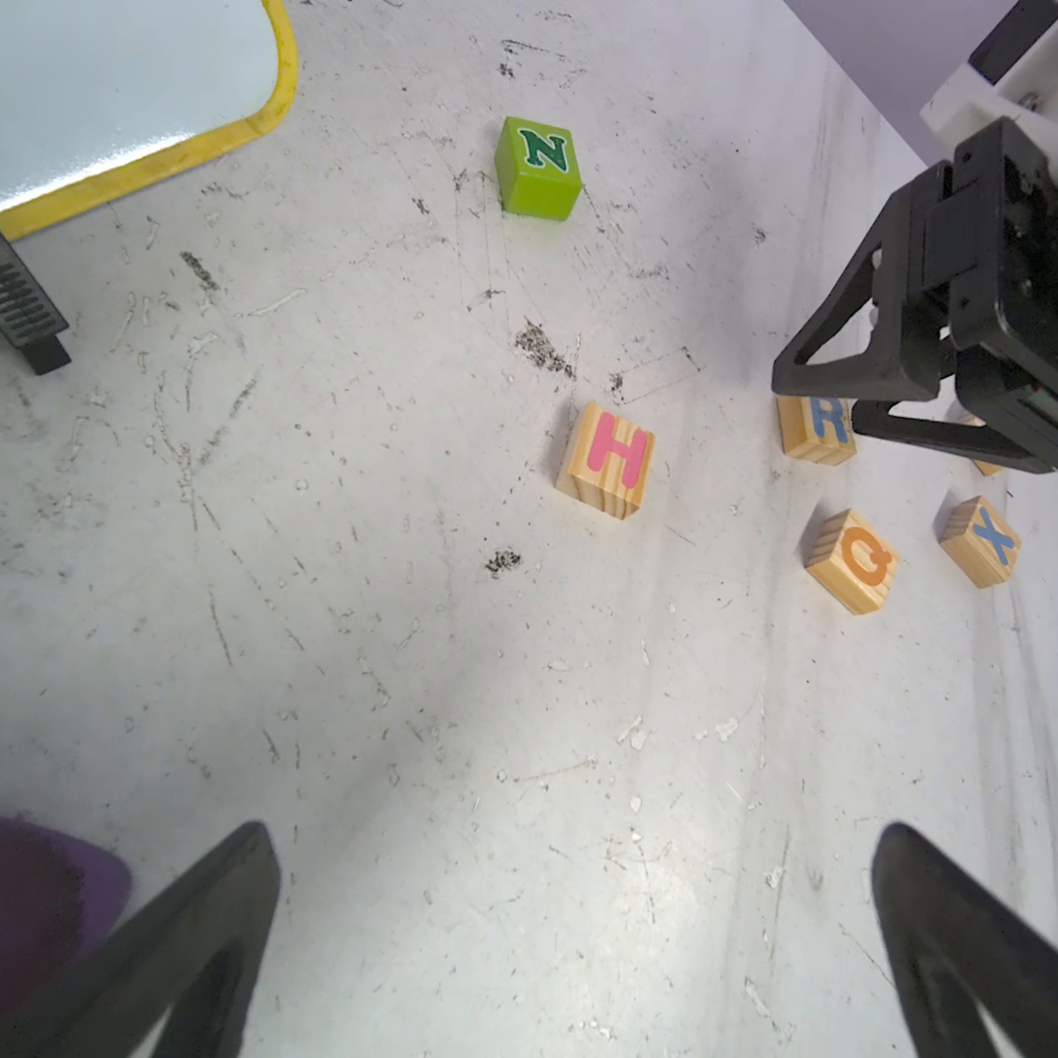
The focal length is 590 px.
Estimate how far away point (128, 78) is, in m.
0.155
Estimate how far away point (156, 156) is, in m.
0.163
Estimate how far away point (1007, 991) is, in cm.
6.7
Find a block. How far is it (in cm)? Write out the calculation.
Position in the image: (611, 450)
Opposite edges: (589, 505), (630, 423)
Span in the image = sqrt((630 - 589)^2 + (505 - 423)^2) = 92 px
Real span: about 3.3 cm
Distance = focal length * real span / span in the image = 590 * 3.3 / 92 = 21.2 cm
